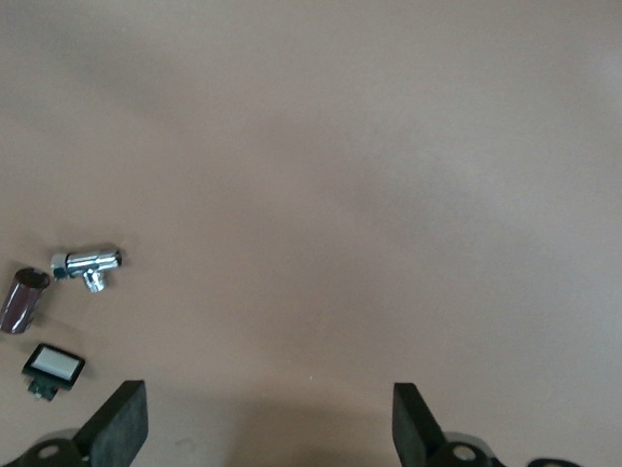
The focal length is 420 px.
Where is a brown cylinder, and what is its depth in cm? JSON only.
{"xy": [29, 280], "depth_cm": 38.1}
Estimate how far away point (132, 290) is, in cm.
41.4
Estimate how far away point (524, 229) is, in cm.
41.8
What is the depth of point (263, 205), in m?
0.39
